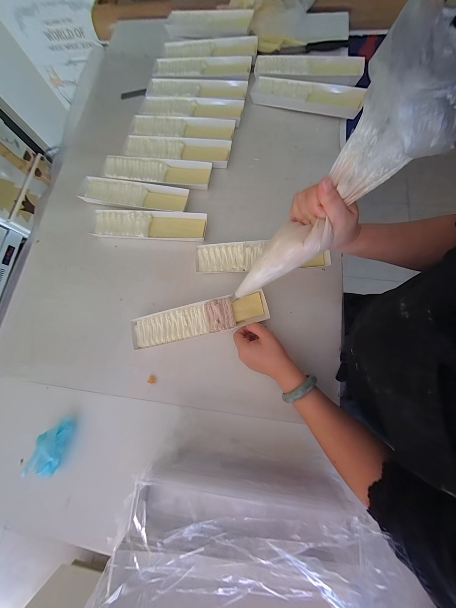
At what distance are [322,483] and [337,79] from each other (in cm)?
95.4

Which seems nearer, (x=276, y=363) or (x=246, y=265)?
(x=276, y=363)

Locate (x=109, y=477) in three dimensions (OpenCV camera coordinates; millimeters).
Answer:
(-262, 384, 438)

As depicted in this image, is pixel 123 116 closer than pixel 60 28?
Yes

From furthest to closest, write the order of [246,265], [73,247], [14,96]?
1. [14,96]
2. [73,247]
3. [246,265]

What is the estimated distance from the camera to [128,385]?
16.63 inches

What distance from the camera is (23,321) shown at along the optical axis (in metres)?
0.463

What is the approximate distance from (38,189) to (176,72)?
1.628 meters

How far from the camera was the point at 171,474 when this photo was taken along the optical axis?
0.303 metres

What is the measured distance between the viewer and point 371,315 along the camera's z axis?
0.302m

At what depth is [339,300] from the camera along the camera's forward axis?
1.416 ft

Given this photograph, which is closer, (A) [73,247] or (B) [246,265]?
(B) [246,265]

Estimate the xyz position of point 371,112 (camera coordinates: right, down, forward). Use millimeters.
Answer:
(126, -168, 173)

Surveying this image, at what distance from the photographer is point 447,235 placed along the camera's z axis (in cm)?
29.0

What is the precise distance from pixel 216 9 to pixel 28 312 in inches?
42.43

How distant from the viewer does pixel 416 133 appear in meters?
0.149

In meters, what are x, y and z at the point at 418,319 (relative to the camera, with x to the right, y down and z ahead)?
(0.213, 0.018, 0.222)

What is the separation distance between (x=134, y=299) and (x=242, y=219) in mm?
339

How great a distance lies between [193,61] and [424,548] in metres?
1.110

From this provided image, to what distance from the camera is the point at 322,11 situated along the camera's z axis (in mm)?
670

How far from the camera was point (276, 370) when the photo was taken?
349 mm

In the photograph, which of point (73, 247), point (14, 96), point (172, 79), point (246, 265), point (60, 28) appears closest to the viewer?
point (246, 265)

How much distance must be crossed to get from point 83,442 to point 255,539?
0.460m
